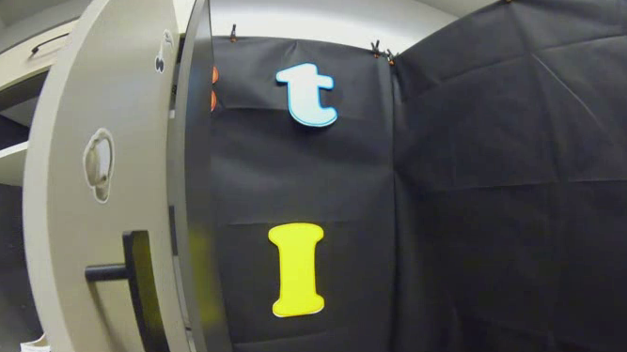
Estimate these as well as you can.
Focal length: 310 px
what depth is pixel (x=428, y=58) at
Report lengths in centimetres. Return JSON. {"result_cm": 87.8}
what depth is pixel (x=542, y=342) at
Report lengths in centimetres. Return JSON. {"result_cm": 38.5}
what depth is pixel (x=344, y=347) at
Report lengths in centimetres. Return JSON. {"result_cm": 83.7}
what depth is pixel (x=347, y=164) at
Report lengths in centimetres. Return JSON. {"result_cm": 97.8}
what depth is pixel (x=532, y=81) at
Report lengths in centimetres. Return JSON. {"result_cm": 50.5}
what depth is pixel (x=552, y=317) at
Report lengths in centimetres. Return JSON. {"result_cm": 38.6}
